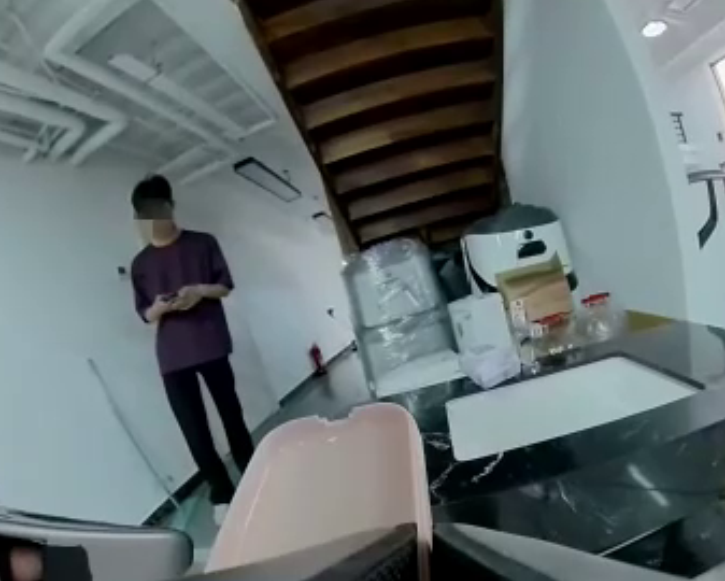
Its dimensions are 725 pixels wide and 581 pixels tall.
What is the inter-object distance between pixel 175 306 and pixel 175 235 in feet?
1.212

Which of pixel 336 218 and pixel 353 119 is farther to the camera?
pixel 336 218

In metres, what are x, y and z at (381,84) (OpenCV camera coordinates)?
(0.079, -1.276, 1.947)

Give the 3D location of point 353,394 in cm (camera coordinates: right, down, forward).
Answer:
(-10.1, 99.0, 302.8)

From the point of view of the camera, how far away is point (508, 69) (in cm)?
180.5

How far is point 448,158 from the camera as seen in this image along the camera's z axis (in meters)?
2.314

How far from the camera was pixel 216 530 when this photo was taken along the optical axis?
1.355 metres

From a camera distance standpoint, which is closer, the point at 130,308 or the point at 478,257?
the point at 478,257

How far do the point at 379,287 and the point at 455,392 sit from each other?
1.142 metres

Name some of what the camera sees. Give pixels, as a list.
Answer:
- pink pan (321, 496)

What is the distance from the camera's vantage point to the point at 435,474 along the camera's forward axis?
0.391 m

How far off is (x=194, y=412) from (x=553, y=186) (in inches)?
90.36

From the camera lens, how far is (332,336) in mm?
5342

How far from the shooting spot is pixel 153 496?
5.227ft

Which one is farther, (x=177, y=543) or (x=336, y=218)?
(x=336, y=218)

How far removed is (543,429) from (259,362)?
318.6 cm

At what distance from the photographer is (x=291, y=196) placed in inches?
154.01

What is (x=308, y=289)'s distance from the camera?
16.098ft
